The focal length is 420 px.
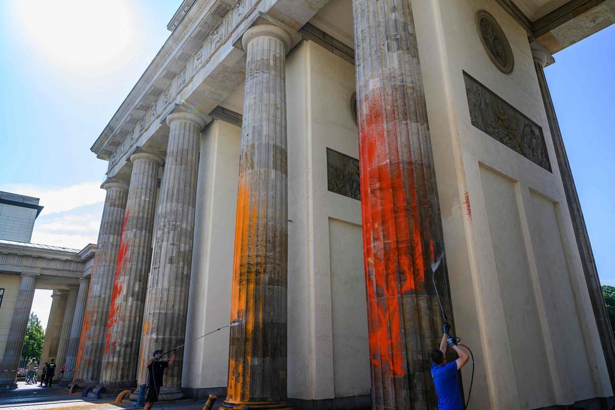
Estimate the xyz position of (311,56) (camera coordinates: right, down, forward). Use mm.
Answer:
(133, -4547, 12711)

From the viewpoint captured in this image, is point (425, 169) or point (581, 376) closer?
point (425, 169)

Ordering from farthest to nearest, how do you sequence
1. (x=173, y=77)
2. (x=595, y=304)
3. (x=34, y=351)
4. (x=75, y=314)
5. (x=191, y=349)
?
(x=34, y=351) > (x=75, y=314) > (x=173, y=77) > (x=191, y=349) > (x=595, y=304)

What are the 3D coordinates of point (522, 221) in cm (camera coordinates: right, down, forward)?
(495, 37, 958)

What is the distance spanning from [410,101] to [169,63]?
12.7 m

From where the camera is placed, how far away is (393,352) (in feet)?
19.6

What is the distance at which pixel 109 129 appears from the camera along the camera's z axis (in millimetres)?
22156

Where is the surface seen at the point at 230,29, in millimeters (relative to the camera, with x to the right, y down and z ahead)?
(-2558, -5805, 13805)

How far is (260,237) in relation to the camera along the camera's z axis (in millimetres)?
9930

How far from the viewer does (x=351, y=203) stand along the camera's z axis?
39.6 feet

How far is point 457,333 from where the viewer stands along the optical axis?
7.27 m

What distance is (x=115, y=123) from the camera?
851 inches

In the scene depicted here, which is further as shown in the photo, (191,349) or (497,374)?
(191,349)

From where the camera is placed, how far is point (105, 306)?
19.3 metres

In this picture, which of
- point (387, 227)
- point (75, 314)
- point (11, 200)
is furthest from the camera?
point (11, 200)

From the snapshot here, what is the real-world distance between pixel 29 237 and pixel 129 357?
2767 cm

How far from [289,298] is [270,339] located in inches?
65.9

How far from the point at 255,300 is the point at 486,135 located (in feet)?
21.0

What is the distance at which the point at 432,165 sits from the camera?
7113 millimetres

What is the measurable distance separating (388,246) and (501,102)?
6567mm

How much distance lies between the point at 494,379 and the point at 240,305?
5.31 m

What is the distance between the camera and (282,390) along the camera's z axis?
9.10 meters

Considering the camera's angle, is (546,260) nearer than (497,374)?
No
